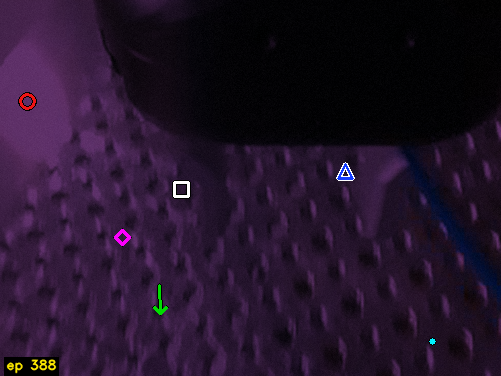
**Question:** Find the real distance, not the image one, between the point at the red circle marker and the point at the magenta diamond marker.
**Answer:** 9.9 cm

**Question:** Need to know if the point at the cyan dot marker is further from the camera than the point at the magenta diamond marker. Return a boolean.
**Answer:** false

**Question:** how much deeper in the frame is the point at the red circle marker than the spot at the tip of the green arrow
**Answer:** 6.6 cm

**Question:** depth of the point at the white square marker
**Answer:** 27.9 cm

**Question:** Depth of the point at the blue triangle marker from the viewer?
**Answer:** 26.9 cm

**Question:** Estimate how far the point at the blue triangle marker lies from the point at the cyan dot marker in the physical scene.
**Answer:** 7.9 cm

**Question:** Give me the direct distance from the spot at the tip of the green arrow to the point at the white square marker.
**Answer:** 5.7 cm

